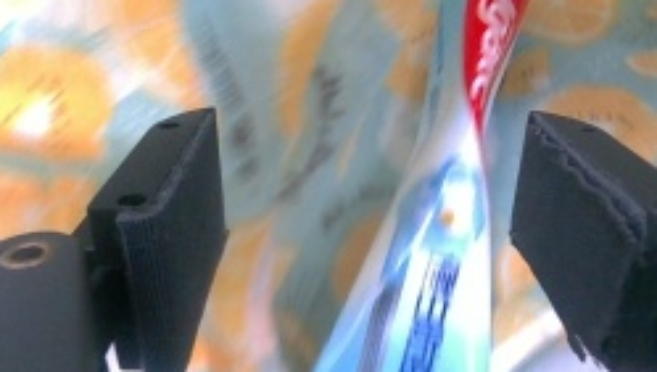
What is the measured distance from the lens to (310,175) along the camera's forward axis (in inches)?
8.52

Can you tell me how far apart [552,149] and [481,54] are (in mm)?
93

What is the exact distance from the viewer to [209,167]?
10.7 centimetres

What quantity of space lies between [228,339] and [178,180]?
0.346 ft

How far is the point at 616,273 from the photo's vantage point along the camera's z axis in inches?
3.19

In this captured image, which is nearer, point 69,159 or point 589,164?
point 589,164

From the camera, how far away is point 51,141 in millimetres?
227

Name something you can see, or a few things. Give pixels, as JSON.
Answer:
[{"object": "tube", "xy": [434, 249]}]

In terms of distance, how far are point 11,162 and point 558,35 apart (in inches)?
8.74

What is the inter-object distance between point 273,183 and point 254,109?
3.4 cm

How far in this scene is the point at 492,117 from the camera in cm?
22.0

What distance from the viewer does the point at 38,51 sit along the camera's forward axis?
0.25m

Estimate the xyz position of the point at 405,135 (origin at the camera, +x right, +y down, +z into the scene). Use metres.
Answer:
(0.029, -0.019, 0.219)

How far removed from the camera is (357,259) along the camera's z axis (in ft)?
0.65

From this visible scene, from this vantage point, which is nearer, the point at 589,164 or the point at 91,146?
the point at 589,164

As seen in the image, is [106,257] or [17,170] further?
[17,170]

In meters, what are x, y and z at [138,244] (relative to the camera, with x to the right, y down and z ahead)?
(-0.027, 0.008, 0.080)

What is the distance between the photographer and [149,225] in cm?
8.0
